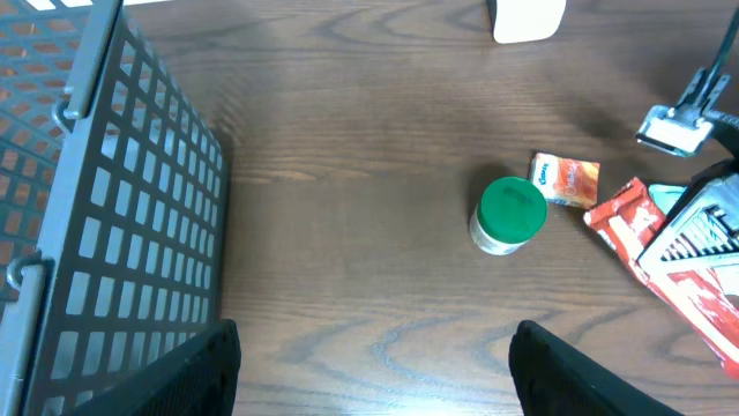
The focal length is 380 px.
am i right that pixel 680,318 is further from camera than pixel 213,53
(yes/no)
No.
Tell me how far into the scene pixel 722,232 sits, measured from the camera.
27.5 centimeters.
How far off is pixel 722,232 from pixel 204,388?
35.4 centimeters.
Any idea how far pixel 251,46 is from pixel 680,318?
66.6 centimeters.
how far away is pixel 394,245 from pixel 299,290
12.7 centimeters.
depth from camera for pixel 251,46
57.9 centimeters.
